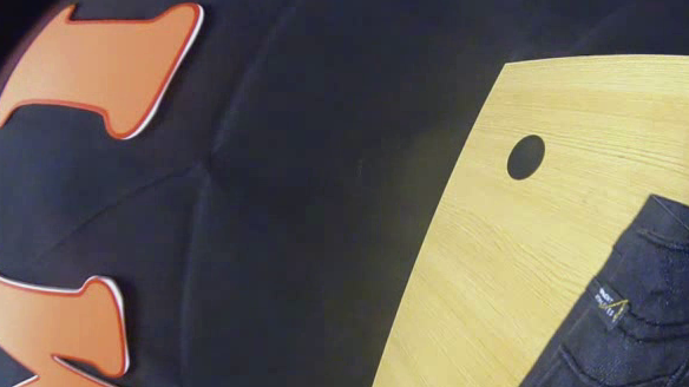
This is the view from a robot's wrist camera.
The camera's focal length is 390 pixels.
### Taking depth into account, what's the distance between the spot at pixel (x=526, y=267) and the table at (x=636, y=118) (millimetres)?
186 millimetres

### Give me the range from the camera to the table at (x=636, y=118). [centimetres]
24.1 centimetres

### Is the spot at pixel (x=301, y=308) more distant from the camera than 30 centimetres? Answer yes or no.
yes

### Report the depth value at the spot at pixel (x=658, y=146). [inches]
8.3 inches

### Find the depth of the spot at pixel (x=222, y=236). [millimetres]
412 millimetres

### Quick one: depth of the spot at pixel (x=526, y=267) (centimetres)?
30.9 centimetres

